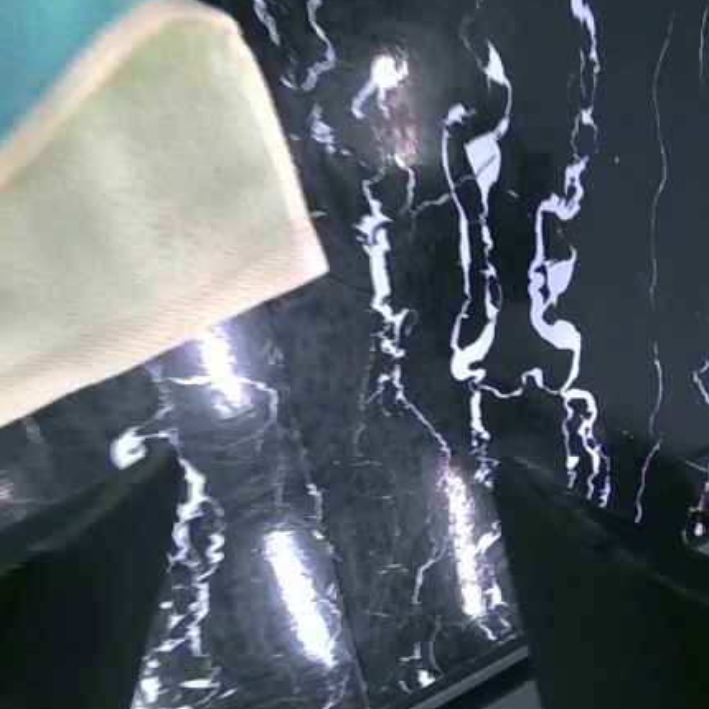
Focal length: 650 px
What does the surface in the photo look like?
It is a shiny black surface with white, marble-like veins.
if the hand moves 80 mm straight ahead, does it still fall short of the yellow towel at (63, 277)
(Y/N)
N
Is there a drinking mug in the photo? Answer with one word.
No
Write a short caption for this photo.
Folded cloth on a black marbled surface
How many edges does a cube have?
A cube has twelve edges.
